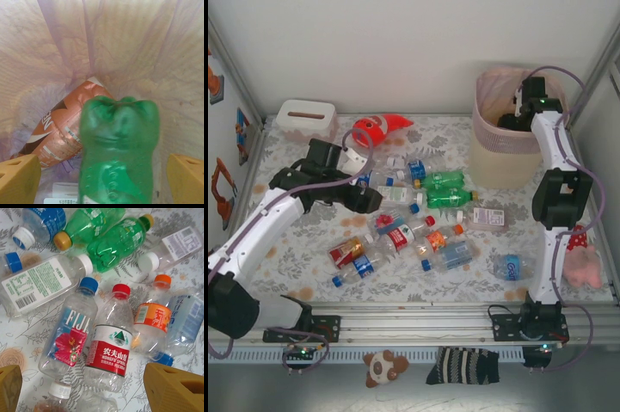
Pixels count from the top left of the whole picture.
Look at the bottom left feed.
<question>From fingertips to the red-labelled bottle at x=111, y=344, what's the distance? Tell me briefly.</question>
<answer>Roughly 0.153 meters.</answer>
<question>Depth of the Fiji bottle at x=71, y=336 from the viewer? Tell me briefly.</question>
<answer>The Fiji bottle at x=71, y=336 sits about 0.234 meters away.</answer>
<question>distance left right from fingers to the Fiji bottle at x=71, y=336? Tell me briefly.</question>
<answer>Maybe 0.015 meters to the left.</answer>
